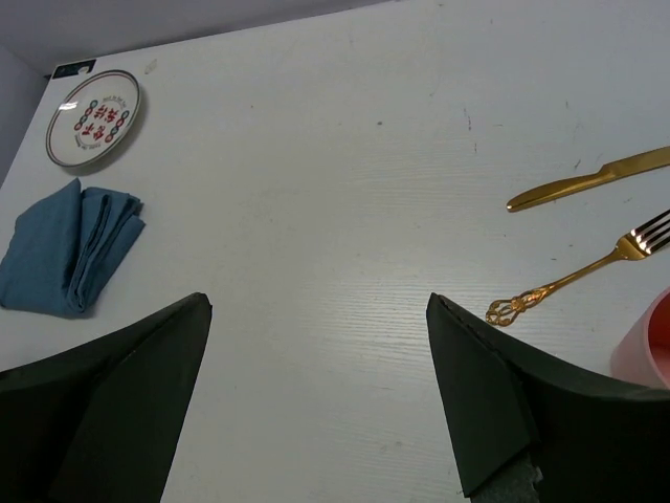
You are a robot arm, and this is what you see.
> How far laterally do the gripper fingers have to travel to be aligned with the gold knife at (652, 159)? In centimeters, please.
right: 32.2
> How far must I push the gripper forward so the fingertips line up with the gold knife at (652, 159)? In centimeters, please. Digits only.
25.2
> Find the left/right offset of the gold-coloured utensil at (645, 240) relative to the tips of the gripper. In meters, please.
right: 0.297
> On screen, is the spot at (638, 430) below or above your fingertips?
below
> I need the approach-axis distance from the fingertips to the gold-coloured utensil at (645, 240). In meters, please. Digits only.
0.174
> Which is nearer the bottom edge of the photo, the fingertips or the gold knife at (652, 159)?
the fingertips
